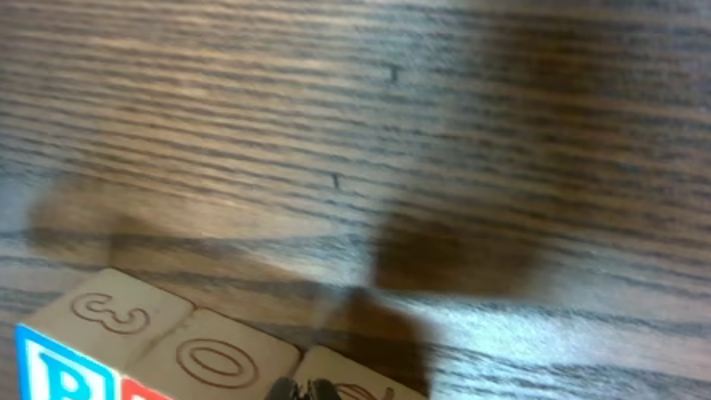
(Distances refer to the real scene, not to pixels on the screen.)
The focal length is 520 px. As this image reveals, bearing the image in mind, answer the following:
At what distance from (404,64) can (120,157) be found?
7.3cm

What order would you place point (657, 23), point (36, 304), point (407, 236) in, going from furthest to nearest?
point (36, 304), point (407, 236), point (657, 23)

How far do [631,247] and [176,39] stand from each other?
0.097m

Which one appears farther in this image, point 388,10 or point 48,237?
point 48,237

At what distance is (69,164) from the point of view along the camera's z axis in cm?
13.0

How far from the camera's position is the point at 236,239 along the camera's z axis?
12.1 cm

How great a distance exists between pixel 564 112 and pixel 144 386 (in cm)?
9.6

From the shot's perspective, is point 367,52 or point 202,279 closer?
point 367,52

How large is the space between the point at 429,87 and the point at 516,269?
1.52 inches

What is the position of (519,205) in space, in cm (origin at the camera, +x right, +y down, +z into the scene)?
(3.0, 0.1, 9.9)

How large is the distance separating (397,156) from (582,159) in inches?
1.26

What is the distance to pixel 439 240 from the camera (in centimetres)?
10.6

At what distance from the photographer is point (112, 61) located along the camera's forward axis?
0.115m

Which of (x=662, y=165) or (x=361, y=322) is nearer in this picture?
(x=662, y=165)

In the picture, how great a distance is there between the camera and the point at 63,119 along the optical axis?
0.125 metres

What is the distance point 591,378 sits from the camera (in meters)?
0.106

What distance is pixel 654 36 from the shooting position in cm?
8.5

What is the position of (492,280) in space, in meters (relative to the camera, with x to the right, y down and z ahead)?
(0.027, 0.016, 0.105)

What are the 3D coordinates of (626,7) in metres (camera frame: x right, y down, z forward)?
(0.041, -0.029, 0.085)

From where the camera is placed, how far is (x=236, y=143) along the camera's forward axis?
11.3 cm

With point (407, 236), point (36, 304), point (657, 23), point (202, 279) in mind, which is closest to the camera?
point (657, 23)

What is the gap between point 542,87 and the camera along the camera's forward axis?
92mm

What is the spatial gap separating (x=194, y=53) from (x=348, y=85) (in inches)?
1.37
